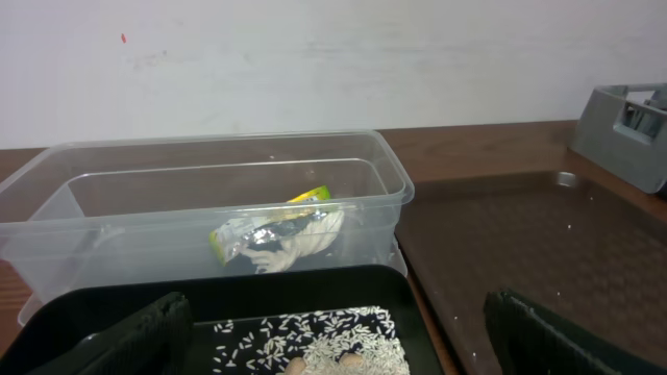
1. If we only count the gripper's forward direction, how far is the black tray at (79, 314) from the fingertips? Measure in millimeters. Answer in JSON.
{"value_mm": 110}
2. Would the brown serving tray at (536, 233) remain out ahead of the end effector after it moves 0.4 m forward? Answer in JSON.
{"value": false}
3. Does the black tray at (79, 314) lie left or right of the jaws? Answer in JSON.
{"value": "left"}
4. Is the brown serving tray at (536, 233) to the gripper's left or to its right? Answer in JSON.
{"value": "right"}
